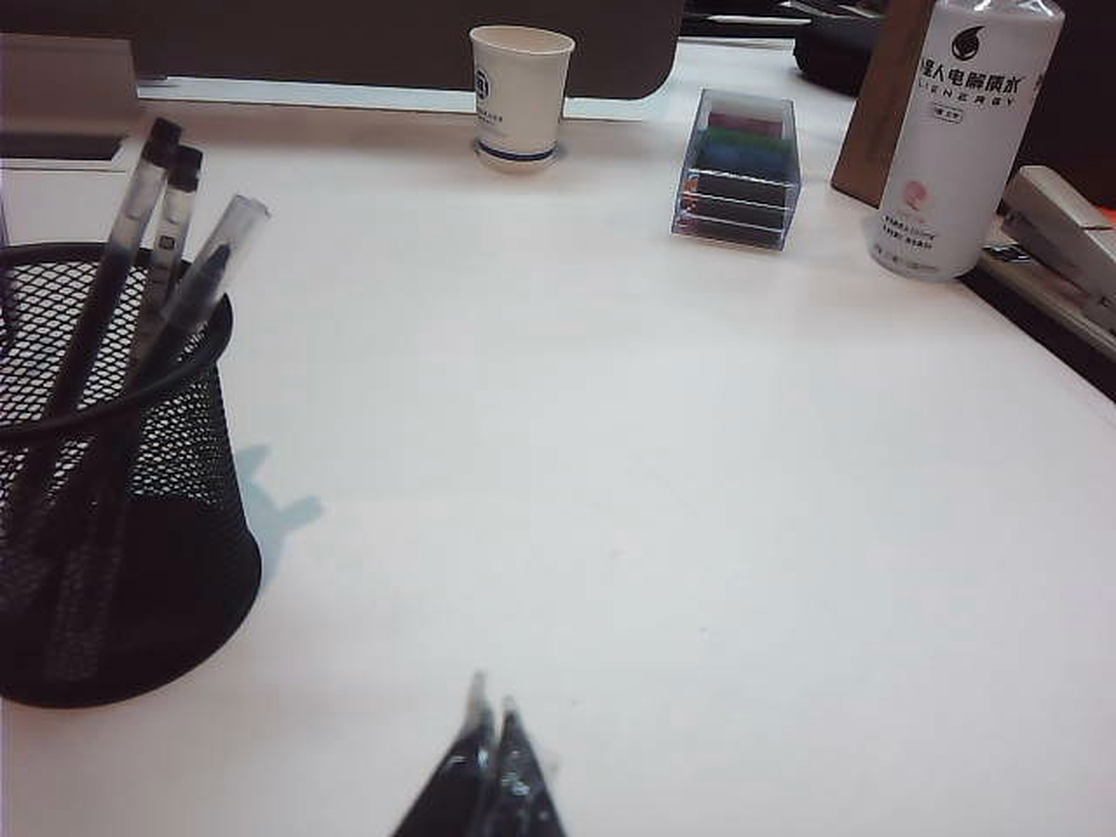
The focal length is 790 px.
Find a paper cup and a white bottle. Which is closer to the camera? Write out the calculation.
Paper cup: at (520, 61), depth ≈ 52.6 cm
White bottle: at (986, 51), depth ≈ 41.9 cm
Comparison: 41.9 < 52.6
Closer: white bottle
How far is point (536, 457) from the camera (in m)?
0.32
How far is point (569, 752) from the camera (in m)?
0.22
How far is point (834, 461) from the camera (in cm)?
34.2
